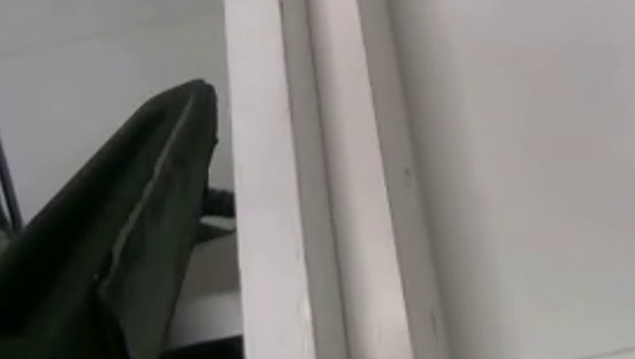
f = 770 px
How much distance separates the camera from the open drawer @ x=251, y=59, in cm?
22.9 centimetres from the camera.
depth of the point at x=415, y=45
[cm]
Looks like 40.6 centimetres.
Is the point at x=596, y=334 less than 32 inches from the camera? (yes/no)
yes
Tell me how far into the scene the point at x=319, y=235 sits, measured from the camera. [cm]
The depth is 22.5 centimetres.
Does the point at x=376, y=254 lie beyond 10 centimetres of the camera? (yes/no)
yes
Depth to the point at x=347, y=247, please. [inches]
9.5 inches.
